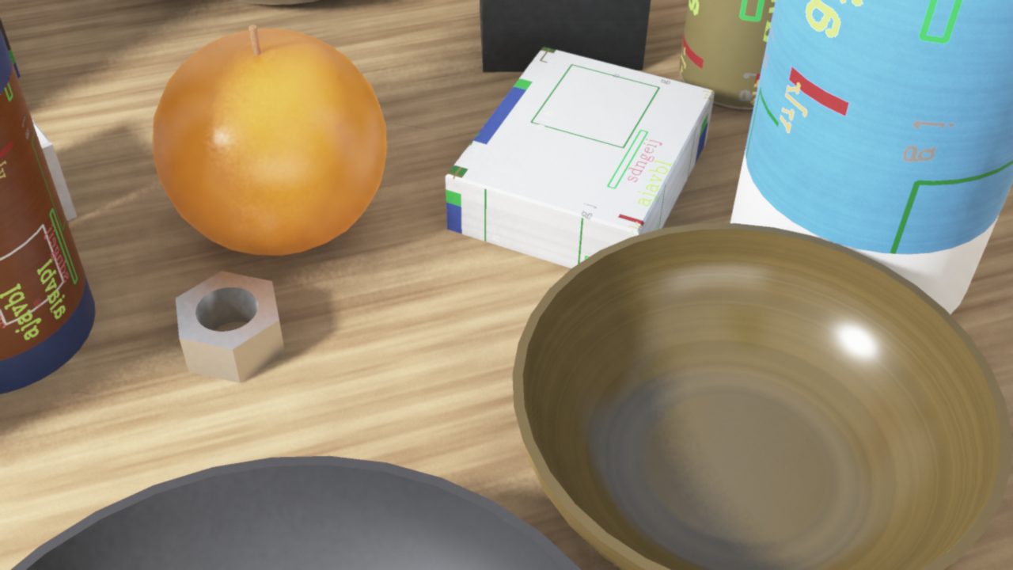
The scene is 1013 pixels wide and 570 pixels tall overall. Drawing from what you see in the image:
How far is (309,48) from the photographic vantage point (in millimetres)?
390

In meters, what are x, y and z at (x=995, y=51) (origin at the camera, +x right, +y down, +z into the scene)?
(0.134, -0.064, 0.315)

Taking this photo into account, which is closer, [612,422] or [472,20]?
[612,422]

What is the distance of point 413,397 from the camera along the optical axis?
0.376 m

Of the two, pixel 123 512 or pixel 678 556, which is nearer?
pixel 123 512

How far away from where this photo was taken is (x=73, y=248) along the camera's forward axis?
0.380 m

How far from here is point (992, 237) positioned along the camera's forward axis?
434 mm

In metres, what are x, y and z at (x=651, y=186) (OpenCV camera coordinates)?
(0.052, -0.035, 0.411)

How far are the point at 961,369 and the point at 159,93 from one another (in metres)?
0.339

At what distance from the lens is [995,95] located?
1.071 ft

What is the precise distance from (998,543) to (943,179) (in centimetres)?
10.9

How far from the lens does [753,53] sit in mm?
463

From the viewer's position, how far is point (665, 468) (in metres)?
0.352

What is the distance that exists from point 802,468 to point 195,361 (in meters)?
0.197

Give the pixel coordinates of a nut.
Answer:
(224, 309)

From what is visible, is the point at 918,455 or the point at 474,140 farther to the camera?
the point at 474,140

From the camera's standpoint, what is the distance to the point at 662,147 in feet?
1.399

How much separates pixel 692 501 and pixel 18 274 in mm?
215
